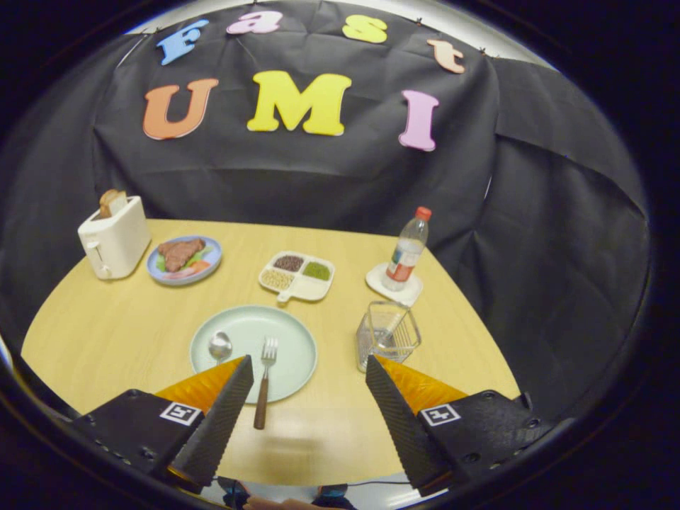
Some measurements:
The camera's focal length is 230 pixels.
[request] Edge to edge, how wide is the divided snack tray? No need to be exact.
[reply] 0.16 m
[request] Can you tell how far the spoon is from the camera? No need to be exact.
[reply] 0.32 m
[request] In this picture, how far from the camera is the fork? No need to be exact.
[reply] 0.28 m
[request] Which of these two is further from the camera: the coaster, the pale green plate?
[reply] the coaster
